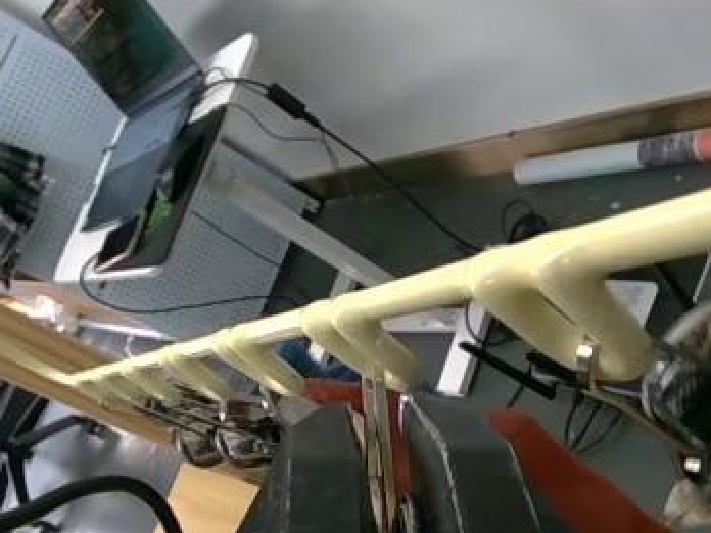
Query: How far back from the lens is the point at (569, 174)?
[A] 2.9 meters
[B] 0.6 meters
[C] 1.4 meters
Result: C
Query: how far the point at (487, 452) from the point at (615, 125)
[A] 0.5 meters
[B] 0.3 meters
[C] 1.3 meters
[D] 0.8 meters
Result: C
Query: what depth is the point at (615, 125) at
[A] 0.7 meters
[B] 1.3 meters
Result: B
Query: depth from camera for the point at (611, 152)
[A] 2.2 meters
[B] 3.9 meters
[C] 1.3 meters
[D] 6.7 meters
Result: C
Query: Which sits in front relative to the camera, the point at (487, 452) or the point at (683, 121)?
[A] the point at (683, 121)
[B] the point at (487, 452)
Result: B
